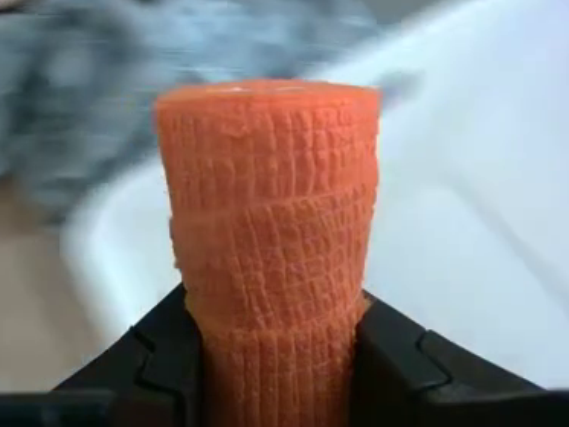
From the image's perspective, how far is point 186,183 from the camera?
74mm

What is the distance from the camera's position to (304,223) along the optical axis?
0.073 metres

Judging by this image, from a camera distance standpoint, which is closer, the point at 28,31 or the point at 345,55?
the point at 28,31

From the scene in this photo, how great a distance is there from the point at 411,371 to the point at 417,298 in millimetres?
355

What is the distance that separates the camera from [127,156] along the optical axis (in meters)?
0.338

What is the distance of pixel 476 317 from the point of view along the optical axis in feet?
1.320

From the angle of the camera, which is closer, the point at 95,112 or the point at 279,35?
the point at 95,112

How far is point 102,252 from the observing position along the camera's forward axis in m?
0.199

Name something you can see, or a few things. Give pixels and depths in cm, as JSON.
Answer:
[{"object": "orange wrapped roll", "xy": [269, 229], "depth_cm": 7.3}]

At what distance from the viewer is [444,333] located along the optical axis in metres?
0.396

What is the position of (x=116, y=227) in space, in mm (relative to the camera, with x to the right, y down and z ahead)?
(-73, 6, 210)

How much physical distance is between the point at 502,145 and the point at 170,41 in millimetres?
298

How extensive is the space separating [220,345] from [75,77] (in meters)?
0.313

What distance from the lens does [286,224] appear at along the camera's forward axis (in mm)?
73

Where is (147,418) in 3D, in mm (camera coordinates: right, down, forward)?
(-14, 21, 49)

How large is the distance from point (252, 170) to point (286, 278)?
0.017 metres

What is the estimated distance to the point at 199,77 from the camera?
1.128 feet
